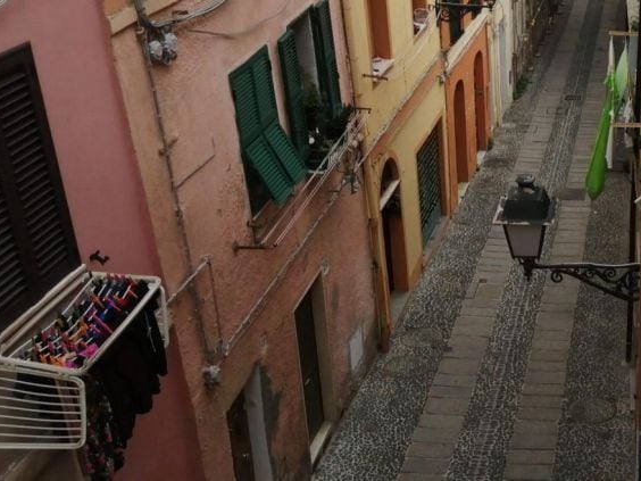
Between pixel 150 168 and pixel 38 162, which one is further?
pixel 150 168

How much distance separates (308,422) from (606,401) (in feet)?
12.5

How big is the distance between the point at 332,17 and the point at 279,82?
201cm

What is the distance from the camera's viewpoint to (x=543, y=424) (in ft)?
43.2

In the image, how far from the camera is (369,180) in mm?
14258

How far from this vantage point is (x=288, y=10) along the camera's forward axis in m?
11.7

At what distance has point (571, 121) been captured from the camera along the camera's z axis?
2409 cm

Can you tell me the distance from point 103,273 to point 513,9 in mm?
19713

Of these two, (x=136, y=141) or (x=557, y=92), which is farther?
(x=557, y=92)

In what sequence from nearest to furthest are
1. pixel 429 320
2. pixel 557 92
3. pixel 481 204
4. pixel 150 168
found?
1. pixel 150 168
2. pixel 429 320
3. pixel 481 204
4. pixel 557 92

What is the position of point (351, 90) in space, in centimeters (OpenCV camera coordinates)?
(40, -192, 1357)

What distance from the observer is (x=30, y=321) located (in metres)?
7.12

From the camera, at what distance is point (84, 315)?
7034mm

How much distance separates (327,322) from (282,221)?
6.79ft

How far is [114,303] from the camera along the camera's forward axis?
714 cm

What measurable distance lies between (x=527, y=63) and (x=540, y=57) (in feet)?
4.88

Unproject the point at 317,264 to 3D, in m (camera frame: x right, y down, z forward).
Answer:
(-0.03, 0.29, 12.77)

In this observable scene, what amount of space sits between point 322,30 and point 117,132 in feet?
15.8

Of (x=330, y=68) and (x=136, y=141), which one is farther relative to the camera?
(x=330, y=68)

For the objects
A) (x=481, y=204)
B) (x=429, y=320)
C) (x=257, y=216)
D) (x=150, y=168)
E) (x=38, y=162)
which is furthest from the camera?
(x=481, y=204)

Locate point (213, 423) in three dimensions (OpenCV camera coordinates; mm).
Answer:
(-1027, 1751, 10172)

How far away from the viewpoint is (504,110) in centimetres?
2488

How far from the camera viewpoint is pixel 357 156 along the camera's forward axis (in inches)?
539
